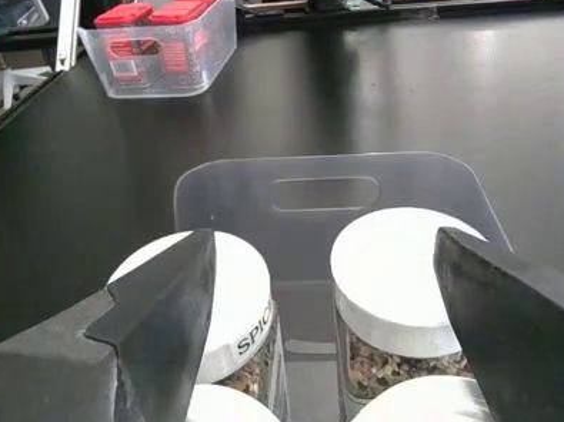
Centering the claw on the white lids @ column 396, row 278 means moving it 1.7 cm right and 1.2 cm down.
